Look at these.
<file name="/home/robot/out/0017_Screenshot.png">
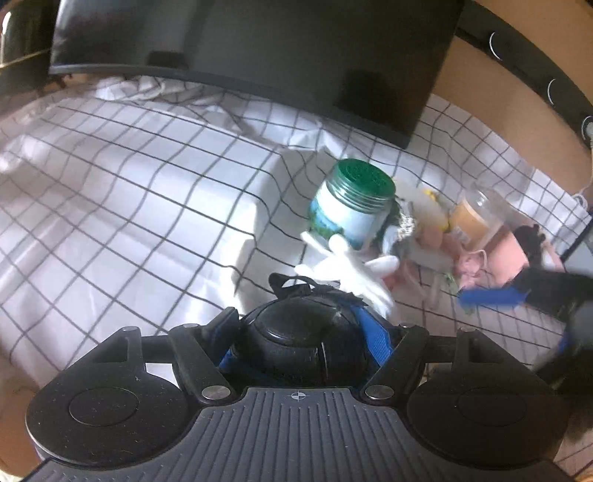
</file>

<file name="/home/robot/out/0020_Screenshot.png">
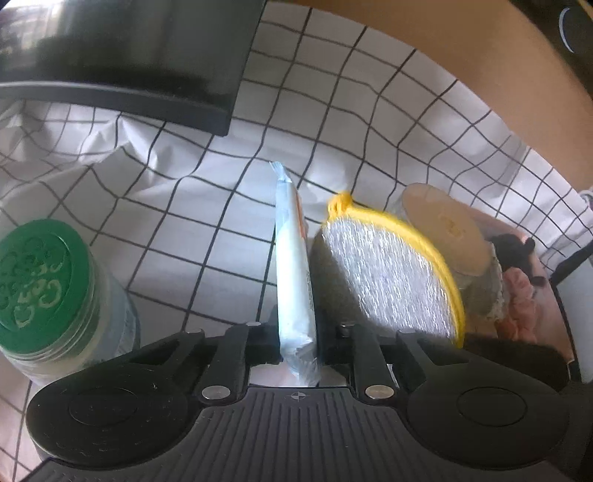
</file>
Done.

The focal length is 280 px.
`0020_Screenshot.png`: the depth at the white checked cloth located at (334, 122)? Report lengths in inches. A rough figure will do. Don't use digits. nine inches
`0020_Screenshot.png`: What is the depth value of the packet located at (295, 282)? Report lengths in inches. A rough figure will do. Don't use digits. four inches
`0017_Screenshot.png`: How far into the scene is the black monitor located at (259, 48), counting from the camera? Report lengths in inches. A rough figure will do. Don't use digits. twelve inches
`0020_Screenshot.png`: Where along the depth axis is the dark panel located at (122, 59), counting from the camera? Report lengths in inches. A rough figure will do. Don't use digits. five inches
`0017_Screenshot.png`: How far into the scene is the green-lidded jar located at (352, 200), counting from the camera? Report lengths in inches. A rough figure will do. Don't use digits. ten inches
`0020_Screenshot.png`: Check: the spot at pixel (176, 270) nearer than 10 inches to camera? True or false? true
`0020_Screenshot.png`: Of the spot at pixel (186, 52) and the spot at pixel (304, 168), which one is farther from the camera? the spot at pixel (304, 168)
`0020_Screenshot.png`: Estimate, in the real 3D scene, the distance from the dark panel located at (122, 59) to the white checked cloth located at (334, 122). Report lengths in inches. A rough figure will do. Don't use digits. seven inches
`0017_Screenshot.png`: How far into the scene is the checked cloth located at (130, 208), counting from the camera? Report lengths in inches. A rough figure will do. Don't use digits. ten inches
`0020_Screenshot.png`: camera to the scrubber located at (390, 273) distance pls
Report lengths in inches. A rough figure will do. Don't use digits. five inches
